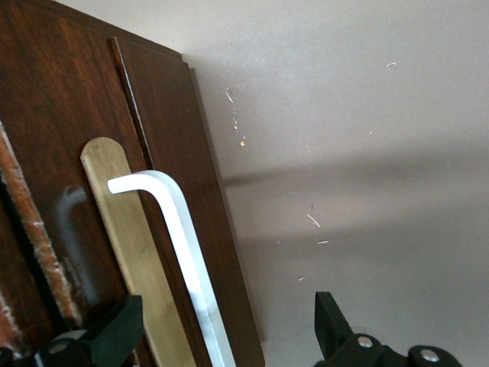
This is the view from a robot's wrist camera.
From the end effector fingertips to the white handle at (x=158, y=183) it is 3.0in.
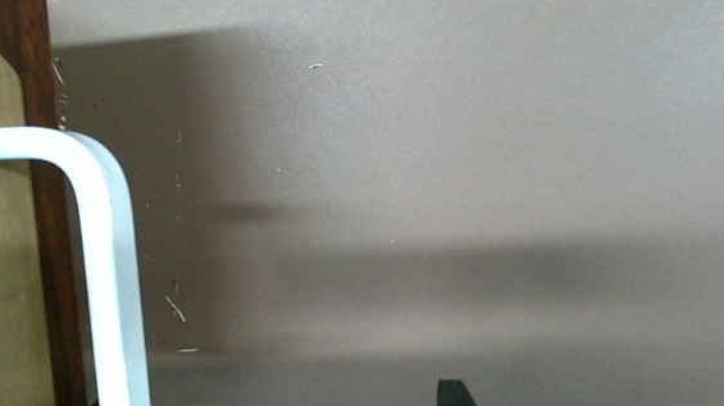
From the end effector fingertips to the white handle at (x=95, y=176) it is 3.8in.
